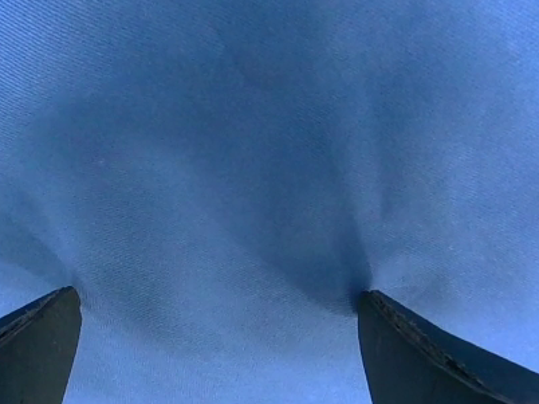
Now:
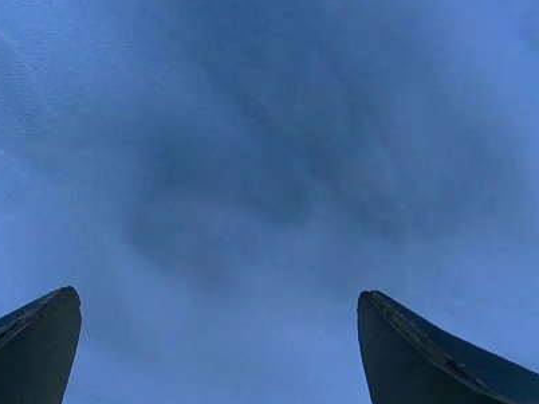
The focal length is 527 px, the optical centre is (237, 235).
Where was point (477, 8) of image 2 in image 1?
out of view
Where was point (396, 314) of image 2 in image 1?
on the gripper
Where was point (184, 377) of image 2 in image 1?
out of view
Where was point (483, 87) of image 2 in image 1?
out of view
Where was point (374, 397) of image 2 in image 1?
on the gripper
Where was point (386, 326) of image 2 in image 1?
on the gripper
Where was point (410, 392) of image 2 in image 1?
on the gripper
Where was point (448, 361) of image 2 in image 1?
on the gripper
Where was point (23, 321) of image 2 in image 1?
on the gripper
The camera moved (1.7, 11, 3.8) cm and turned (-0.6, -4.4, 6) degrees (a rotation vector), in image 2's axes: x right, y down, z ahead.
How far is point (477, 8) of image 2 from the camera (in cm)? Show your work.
In image 1: out of view, so can't triangulate
Estimated depth ≈ 13.6 cm
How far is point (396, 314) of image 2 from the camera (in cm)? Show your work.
In image 1: it moves with the camera, so can't triangulate
Estimated depth ≈ 12.0 cm
